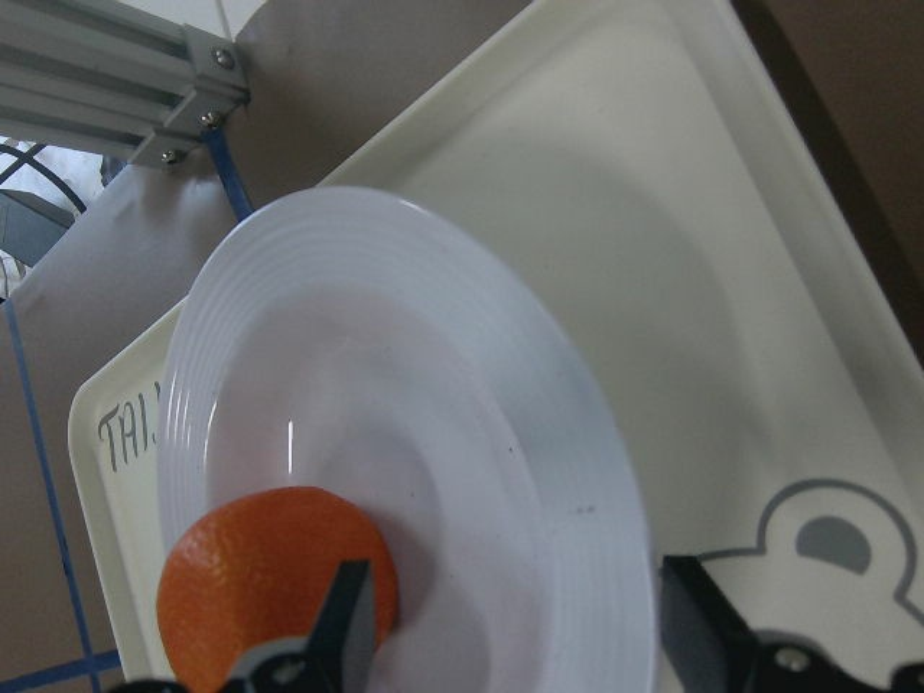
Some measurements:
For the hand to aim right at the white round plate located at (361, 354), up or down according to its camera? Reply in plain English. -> Go up.
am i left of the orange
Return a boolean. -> False
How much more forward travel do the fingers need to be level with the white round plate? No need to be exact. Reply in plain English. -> Close to 0.08 m.
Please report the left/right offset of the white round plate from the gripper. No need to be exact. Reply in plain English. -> Approximately 0.05 m left.
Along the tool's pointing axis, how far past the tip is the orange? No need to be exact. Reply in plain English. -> 0.04 m or so.
